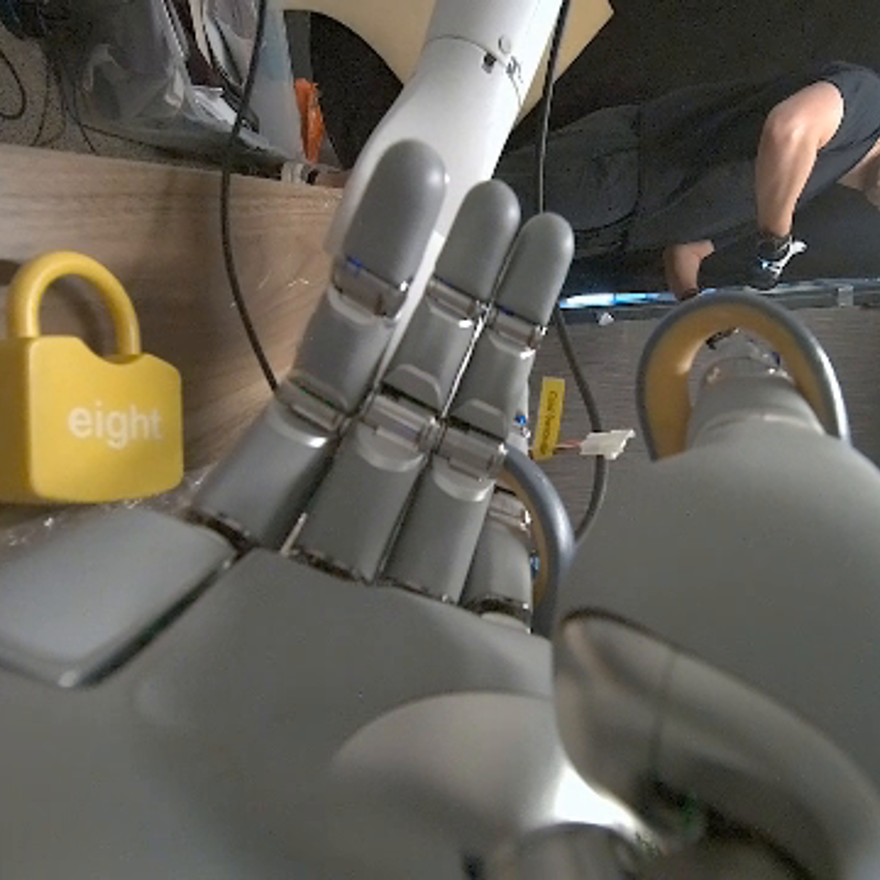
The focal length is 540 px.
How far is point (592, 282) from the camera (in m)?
1.88
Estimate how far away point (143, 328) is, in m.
0.24
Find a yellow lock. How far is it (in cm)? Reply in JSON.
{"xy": [67, 414], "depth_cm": 17.3}
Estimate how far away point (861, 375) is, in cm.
189.0
